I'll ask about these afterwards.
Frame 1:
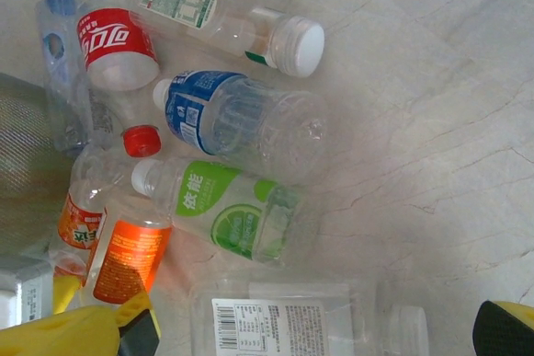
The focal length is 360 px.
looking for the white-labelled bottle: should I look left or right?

left

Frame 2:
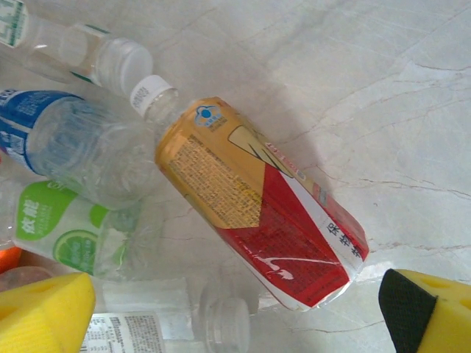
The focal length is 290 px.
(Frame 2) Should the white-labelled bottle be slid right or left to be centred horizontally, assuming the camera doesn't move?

right

